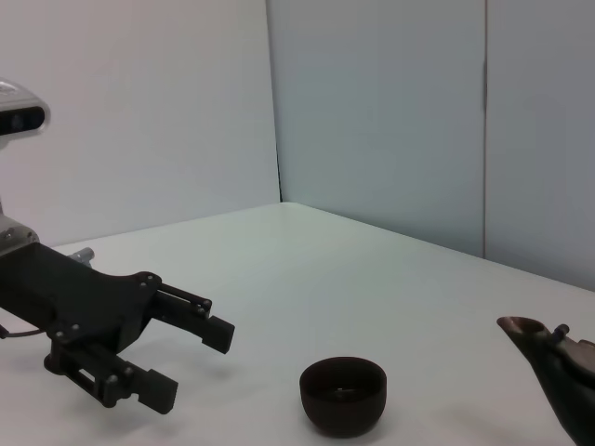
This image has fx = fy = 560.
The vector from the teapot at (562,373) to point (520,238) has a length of 373 millimeters.
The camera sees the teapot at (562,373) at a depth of 238 millimeters.
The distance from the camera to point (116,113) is 757 millimeters.
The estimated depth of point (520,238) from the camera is 589 millimeters.
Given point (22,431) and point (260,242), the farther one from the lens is point (260,242).
